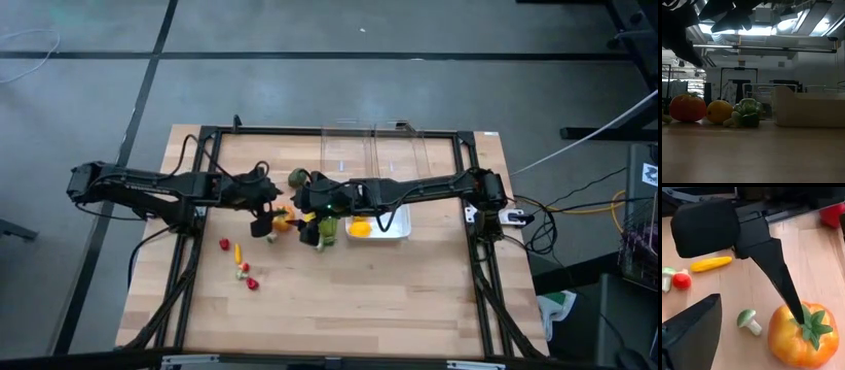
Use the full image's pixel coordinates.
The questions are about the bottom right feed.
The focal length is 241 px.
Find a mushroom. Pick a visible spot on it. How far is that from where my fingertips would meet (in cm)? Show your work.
Where the fingertips would meet: at (784, 307), depth ≈ 10.9 cm
Mushroom: at (749, 320), depth ≈ 31.0 cm
Ahead = object depth − fingertip depth = 31.0 − 10.9 = 20.1 cm
Right of the fingertips ≈ -2.6 cm
Down from the fingertips ≈ 5.1 cm
Distance = √(ahead² + right² + down²) = √(20.1² + (-2.6)² + 5.1²) = 20.9 cm
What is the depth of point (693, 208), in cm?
14.0
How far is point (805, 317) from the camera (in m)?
0.269
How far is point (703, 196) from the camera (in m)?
0.480
